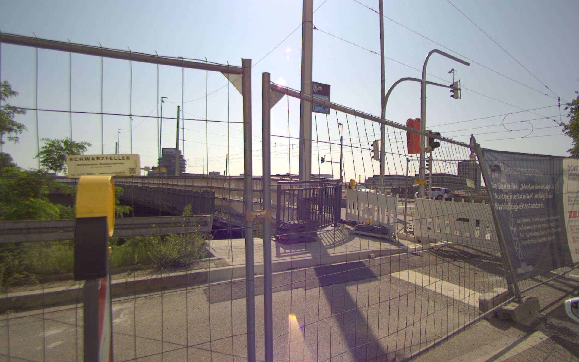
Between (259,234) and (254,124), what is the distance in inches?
289

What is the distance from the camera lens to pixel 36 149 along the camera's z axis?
571cm

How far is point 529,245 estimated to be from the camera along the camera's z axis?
4157mm

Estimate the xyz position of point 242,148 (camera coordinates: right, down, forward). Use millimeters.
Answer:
(-248, -167, 1501)

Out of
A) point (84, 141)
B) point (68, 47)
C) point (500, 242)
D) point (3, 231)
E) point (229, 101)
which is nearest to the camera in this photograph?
point (68, 47)

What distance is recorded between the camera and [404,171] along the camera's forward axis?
25.3 feet

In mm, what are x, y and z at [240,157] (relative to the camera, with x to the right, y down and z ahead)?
(-235, -112, 1370)

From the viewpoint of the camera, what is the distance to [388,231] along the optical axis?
7.68m

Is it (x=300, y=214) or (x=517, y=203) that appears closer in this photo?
(x=517, y=203)

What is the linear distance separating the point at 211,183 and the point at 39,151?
9940mm

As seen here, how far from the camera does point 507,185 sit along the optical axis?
4.21 meters

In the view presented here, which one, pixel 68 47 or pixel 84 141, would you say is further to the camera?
pixel 84 141

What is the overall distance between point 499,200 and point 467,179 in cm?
116

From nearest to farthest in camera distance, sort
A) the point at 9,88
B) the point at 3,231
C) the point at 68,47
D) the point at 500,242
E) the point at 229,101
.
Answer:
the point at 68,47, the point at 229,101, the point at 500,242, the point at 3,231, the point at 9,88

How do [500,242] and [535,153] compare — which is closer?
[500,242]

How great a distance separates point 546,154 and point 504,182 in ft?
4.27

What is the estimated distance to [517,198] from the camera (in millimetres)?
4280

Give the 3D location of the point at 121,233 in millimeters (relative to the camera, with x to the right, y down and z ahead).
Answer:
(-2866, 805, 4994)

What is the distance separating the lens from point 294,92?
152cm

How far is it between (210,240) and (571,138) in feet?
160

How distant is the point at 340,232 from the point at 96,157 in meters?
6.83

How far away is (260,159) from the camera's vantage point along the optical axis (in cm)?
146

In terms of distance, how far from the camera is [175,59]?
1.20m
